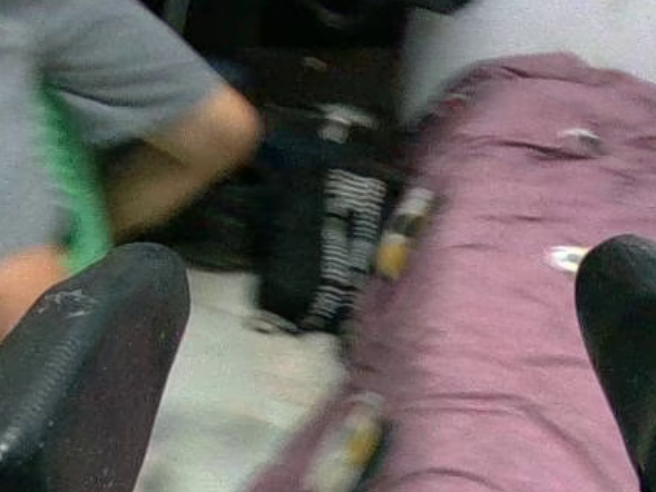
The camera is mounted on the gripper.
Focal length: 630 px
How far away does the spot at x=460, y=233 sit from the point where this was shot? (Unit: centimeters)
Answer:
85.3 cm.
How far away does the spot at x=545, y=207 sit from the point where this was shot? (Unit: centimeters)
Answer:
94.0 cm.
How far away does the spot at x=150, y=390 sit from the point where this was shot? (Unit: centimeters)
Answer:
9.1 cm.
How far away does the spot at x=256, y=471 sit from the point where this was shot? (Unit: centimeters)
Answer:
96.1 cm.
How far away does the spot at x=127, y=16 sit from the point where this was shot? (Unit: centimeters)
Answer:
86.8 cm.
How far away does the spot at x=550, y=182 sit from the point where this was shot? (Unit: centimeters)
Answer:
101.9 cm.
